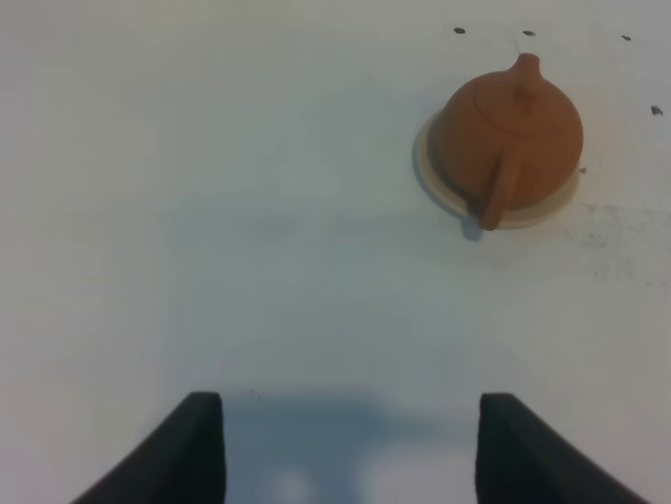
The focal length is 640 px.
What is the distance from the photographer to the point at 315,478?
0.318m

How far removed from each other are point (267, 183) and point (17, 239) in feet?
0.497

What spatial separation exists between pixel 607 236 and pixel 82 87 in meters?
0.362

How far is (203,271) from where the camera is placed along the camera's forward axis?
1.227 ft

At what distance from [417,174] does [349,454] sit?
185mm

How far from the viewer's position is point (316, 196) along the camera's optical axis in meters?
0.405

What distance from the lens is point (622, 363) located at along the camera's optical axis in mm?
358

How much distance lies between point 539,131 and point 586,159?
0.273 feet

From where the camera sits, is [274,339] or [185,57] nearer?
[274,339]

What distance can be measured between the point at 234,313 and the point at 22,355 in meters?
0.113

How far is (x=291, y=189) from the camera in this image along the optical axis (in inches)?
16.04

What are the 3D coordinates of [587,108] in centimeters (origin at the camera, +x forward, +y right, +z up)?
(45.6, 17.9, 10.0)

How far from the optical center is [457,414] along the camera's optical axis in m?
0.338

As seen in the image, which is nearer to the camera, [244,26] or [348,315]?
[348,315]

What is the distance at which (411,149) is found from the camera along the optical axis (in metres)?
0.429

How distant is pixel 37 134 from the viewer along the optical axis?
420 millimetres

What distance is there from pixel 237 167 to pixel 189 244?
0.064 m

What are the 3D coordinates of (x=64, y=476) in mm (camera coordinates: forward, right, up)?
(312, -131, -109)

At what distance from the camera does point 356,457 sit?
0.324m

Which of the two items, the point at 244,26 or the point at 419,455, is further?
the point at 244,26

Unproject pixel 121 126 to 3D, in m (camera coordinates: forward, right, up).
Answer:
(0.427, -0.142, 0.082)
